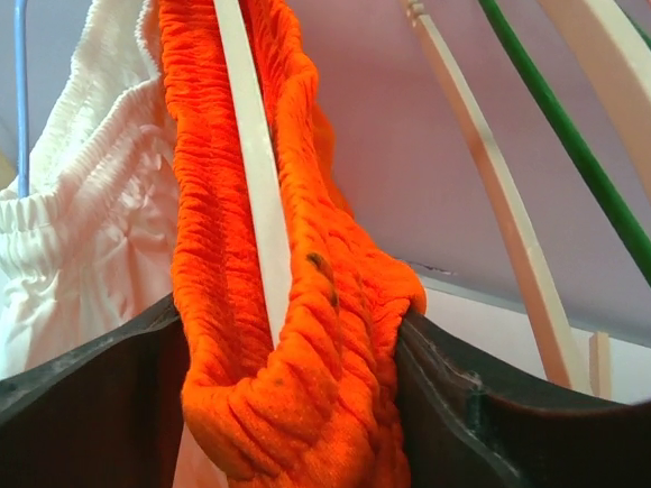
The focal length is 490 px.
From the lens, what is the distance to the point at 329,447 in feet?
0.297

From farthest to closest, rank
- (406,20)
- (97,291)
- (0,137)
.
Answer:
(0,137) > (406,20) > (97,291)

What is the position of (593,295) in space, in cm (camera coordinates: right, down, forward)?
(31.2, 6.0, 58.8)

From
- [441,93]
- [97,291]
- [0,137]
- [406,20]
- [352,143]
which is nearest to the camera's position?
[97,291]

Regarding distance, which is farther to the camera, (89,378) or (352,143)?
(352,143)

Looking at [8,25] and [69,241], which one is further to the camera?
[8,25]

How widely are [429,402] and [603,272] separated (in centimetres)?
54.3

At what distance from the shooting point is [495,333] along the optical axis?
0.607m

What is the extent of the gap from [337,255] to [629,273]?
1.764 feet

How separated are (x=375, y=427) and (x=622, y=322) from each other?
613 millimetres

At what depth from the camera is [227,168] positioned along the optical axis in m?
0.133

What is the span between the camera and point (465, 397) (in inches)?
2.88

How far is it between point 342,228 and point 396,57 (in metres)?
0.342

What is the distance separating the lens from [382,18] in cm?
39.1

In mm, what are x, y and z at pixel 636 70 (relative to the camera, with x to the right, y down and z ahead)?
(66, -37, 106)

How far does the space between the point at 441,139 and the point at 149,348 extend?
16.57 inches

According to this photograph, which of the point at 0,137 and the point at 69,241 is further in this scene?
the point at 0,137

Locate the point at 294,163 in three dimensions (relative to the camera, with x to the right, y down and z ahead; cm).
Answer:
(-0.8, -1.9, 11.6)

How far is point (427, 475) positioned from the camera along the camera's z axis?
91mm

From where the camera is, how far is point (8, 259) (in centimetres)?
17.9

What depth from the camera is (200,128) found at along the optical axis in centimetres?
13.8

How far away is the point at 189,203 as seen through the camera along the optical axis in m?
0.125
